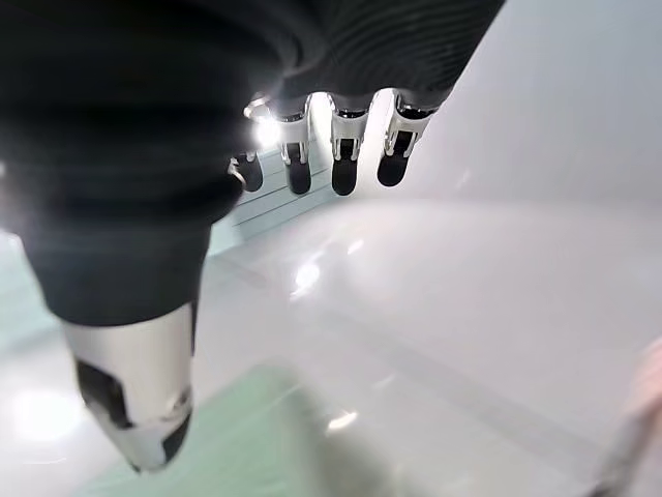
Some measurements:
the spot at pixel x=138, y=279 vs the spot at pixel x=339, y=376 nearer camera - The spot at pixel x=138, y=279.
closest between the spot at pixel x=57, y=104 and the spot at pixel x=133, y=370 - The spot at pixel x=57, y=104.
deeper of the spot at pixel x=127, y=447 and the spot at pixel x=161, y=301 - The spot at pixel x=127, y=447.
